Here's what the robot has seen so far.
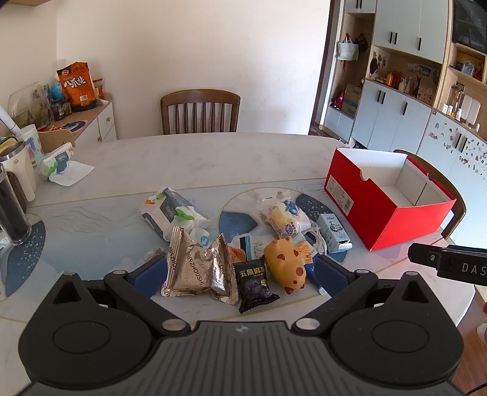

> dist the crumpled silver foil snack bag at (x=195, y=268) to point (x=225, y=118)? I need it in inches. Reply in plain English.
My estimate is 46.4 inches.
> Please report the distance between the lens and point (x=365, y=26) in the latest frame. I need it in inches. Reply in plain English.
Its depth is about 82.0 inches.
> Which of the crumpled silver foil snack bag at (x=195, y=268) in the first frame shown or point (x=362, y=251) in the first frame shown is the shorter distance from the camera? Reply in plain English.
The crumpled silver foil snack bag at (x=195, y=268) in the first frame shown, by the look of it.
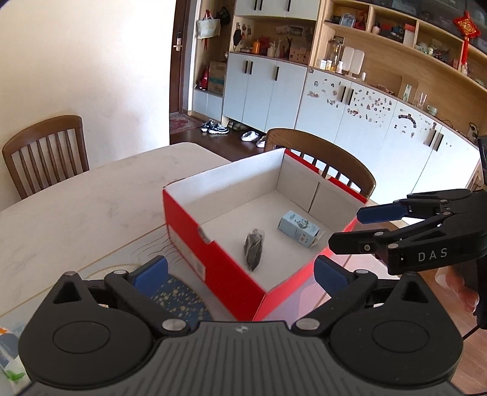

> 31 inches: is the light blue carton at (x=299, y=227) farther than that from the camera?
no
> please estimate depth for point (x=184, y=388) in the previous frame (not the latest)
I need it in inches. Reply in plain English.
It's 1.4 inches away.
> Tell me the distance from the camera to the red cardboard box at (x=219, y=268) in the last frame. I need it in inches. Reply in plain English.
Looks like 10.3 inches.
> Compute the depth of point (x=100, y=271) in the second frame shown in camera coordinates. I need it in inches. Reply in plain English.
It's about 12.1 inches away.
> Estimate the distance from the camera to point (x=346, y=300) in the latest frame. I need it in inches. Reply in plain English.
Somewhere near 2.8 inches.
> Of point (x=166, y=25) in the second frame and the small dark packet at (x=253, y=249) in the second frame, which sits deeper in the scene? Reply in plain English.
Point (x=166, y=25) in the second frame lies farther out.
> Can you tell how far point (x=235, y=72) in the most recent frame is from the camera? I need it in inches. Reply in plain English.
The camera is 89.0 inches from point (x=235, y=72) in the most recent frame.
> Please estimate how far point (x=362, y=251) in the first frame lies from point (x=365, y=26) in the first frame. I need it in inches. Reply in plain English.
Around 133.9 inches.
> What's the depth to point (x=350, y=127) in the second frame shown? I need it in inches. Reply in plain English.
It's 66.8 inches away.
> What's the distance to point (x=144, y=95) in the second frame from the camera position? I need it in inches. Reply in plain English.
Approximately 43.6 inches.
